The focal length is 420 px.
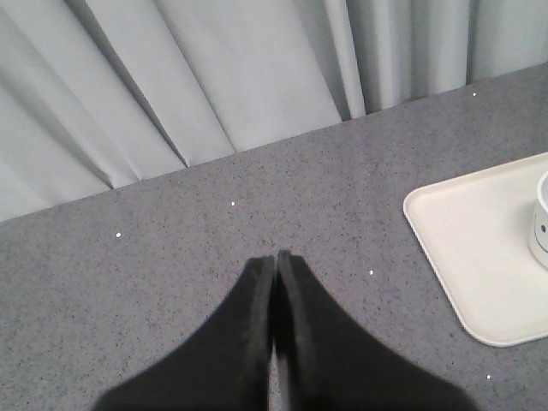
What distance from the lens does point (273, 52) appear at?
0.62 m

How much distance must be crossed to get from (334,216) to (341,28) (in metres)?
0.27

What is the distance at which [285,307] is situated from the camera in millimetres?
96

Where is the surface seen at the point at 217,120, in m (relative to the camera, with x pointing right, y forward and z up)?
(-0.093, 0.681, 0.107)

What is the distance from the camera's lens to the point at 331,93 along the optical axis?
691mm

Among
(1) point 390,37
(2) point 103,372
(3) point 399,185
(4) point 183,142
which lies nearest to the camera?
(2) point 103,372

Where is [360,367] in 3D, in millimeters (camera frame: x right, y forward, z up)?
(13, 64, -27)

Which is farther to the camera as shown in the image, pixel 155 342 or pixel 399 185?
pixel 399 185

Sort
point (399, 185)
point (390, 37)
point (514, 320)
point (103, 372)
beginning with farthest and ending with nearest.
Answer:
point (390, 37) → point (399, 185) → point (103, 372) → point (514, 320)

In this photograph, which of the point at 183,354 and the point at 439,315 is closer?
the point at 183,354

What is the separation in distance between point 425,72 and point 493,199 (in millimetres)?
271

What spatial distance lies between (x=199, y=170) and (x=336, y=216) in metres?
0.27

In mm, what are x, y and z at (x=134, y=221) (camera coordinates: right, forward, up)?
(-222, 670, -55)

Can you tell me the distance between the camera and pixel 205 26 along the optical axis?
0.59 metres

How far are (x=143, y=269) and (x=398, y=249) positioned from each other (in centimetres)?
34.8

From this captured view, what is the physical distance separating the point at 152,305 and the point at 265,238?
0.558ft

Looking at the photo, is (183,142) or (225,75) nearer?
(225,75)

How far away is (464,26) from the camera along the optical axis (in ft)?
2.09

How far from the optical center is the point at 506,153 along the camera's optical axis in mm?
570

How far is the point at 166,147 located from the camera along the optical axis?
69.9 centimetres

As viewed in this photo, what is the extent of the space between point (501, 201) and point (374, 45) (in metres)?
0.30

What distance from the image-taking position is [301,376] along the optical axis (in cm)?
6.7

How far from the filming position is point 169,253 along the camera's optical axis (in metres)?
0.60
